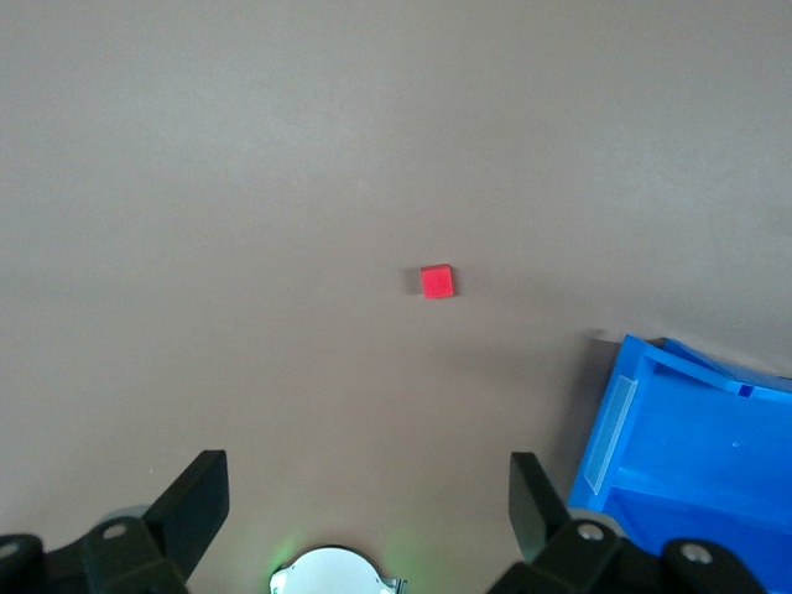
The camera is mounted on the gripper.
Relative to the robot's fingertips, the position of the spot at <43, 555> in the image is lower.
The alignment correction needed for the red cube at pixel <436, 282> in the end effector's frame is 5.5 cm to the right and 4.8 cm up.
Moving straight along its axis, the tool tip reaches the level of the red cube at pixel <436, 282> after 43.8 cm.
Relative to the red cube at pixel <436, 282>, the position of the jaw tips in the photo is lower.
